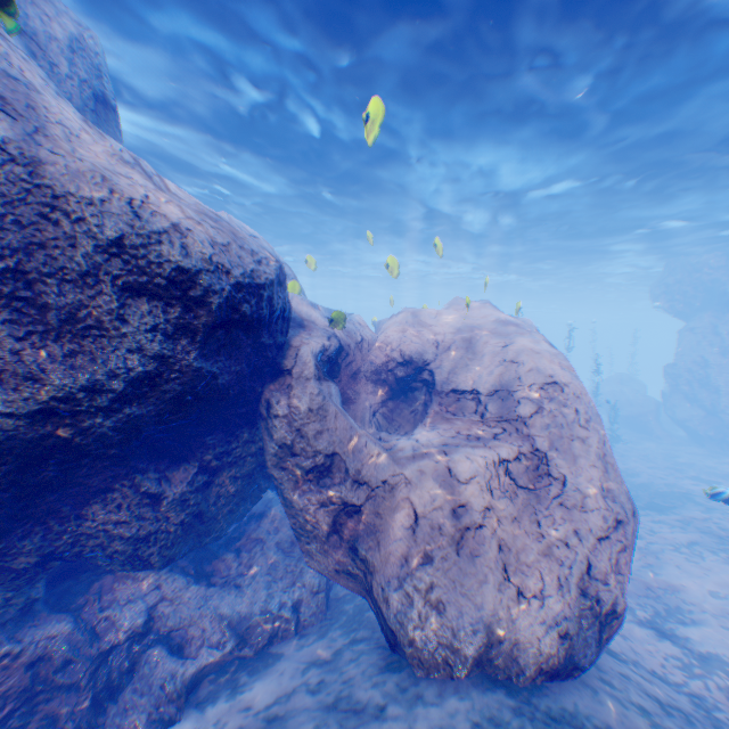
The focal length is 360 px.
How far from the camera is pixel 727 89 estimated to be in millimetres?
9461

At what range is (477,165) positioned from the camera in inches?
560

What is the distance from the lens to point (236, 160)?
14.9m

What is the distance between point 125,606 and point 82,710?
125 centimetres

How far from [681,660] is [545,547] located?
4.77 metres

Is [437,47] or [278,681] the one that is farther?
[437,47]

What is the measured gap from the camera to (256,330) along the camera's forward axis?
5.10 metres

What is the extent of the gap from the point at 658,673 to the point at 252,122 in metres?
16.9

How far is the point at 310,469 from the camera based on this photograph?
5.93 meters

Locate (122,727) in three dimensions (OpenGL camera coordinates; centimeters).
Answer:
(-331, -496, -499)

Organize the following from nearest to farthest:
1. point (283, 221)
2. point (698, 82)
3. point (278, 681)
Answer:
point (278, 681), point (698, 82), point (283, 221)

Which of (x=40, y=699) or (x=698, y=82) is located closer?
(x=40, y=699)

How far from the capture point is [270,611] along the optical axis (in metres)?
6.45

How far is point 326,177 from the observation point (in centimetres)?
1599

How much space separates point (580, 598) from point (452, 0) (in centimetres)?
1091

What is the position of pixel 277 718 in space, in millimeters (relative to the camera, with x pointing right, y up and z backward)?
(-1044, -4238, -4367)

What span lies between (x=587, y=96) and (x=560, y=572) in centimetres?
1188

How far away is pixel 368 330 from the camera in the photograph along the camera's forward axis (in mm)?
8250

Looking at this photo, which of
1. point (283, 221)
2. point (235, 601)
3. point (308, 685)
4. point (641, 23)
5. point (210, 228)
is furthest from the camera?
point (283, 221)

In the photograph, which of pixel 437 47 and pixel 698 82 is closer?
pixel 437 47

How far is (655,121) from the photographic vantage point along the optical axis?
430 inches

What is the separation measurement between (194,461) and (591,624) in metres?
6.04

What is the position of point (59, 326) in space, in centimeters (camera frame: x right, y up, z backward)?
(-300, 38, -359)
